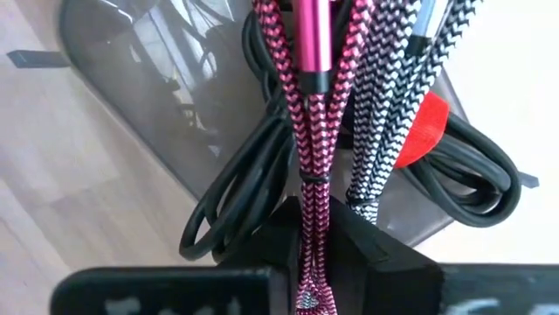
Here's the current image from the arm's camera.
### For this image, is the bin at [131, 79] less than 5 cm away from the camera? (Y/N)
N

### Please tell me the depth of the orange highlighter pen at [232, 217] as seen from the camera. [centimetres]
Not in view

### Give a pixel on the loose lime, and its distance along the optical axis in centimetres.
Not found

